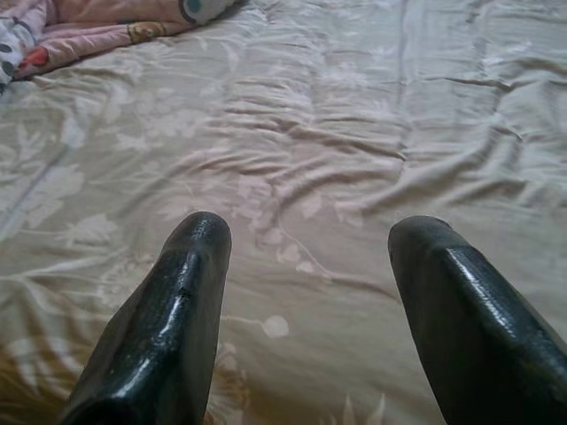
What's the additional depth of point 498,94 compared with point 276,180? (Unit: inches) Point 498,94 is farther by 4 inches.
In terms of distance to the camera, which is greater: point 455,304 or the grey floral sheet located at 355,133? Looks like the grey floral sheet located at 355,133.
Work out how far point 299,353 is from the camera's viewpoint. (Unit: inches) It's roughly 11 inches from the lens.
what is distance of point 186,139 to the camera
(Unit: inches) Roughly 19 inches.
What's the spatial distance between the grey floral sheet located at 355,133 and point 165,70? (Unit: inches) Somewhere around 14 inches.
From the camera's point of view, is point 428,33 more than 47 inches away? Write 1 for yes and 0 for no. 0
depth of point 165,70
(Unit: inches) Close to 24 inches.
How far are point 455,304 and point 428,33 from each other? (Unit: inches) Straight line: 30 inches.
